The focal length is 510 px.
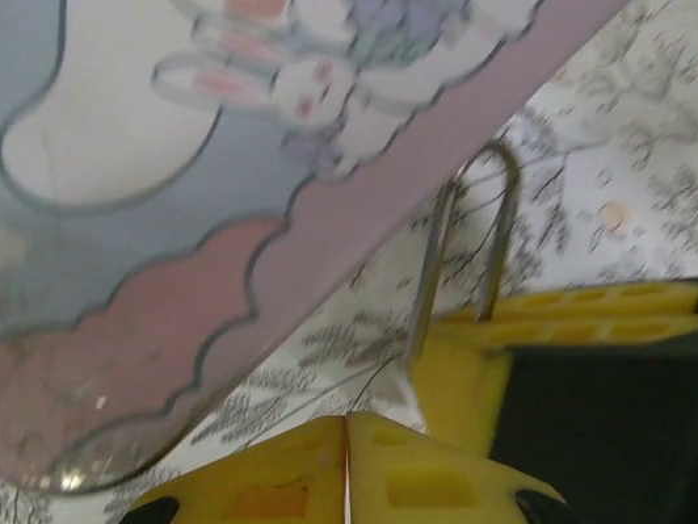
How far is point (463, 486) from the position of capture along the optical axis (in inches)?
2.69

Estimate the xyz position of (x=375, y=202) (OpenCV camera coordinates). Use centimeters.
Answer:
(0.4, -0.8, 7.3)

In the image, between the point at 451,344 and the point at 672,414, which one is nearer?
the point at 672,414

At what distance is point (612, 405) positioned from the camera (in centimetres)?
8.7

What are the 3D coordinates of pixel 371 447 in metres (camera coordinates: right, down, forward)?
(0.003, 0.028, 0.077)

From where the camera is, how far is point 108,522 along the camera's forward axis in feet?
0.411

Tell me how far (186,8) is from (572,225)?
0.142 meters

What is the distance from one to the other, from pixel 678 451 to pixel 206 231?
0.080m

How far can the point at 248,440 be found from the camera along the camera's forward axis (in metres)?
0.136

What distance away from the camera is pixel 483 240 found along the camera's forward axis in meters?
0.161

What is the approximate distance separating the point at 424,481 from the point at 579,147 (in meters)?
0.142

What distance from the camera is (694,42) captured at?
0.195 metres

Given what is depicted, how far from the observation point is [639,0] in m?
0.192

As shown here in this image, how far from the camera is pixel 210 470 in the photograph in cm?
7.1

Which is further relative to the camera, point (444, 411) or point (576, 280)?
point (576, 280)

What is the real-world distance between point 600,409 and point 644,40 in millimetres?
163

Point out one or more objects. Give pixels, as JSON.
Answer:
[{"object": "tin box", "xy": [112, 198]}]

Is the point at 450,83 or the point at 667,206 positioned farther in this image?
the point at 667,206
